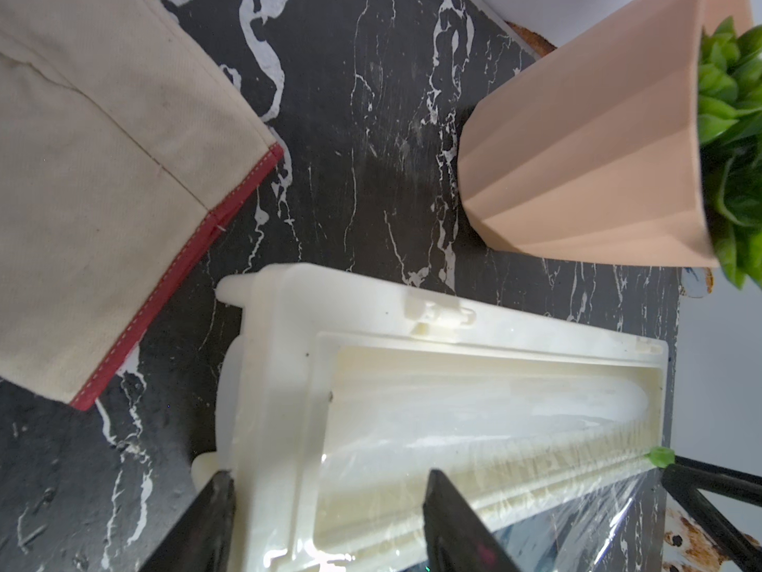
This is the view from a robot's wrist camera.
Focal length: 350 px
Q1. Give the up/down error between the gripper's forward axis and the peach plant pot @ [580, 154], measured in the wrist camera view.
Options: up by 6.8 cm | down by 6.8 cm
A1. up by 6.8 cm

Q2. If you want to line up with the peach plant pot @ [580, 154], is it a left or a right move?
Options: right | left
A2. right

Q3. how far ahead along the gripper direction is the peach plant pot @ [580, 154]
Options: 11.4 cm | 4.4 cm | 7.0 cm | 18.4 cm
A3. 11.4 cm

